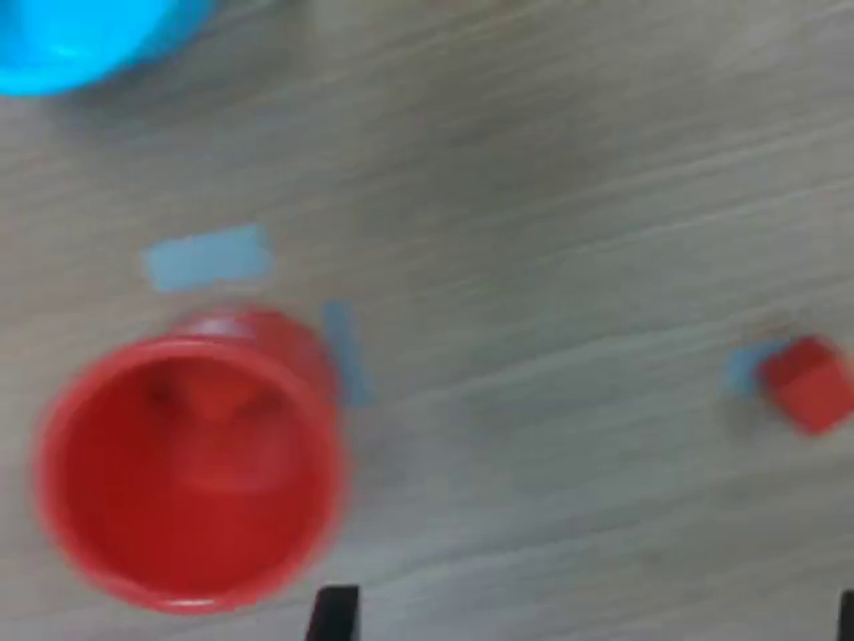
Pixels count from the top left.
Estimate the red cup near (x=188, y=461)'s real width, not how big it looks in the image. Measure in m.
about 0.094 meters
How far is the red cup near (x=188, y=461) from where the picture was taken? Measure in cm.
about 32.4 centimeters
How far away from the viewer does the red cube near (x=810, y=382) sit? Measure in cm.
about 30.0 centimeters
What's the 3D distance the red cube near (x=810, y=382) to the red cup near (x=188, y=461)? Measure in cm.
about 23.7 centimeters
